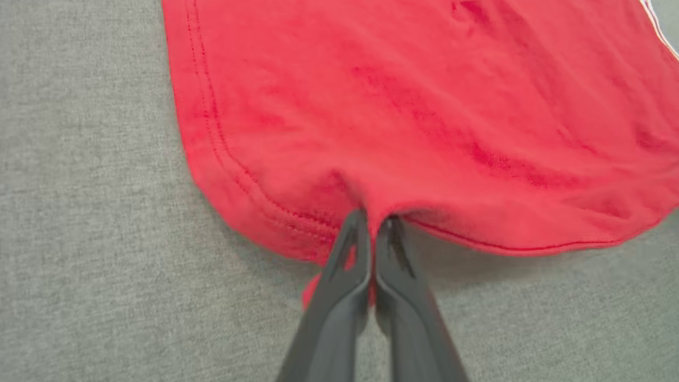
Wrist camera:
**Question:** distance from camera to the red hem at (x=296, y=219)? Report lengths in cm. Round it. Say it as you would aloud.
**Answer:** sixteen centimetres

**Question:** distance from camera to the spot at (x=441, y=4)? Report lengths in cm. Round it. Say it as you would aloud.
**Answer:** twenty-seven centimetres

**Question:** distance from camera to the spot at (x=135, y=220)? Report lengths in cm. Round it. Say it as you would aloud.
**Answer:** sixteen centimetres

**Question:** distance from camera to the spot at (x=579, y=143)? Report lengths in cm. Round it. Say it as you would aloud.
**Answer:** twenty-four centimetres

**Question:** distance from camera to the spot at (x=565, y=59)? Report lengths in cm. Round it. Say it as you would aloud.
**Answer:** twenty-seven centimetres

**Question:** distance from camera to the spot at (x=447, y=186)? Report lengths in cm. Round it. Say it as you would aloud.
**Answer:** nineteen centimetres

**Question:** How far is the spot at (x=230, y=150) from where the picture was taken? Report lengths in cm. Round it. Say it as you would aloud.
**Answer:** eighteen centimetres

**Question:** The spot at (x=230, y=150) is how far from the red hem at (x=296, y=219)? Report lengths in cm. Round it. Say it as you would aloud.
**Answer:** five centimetres

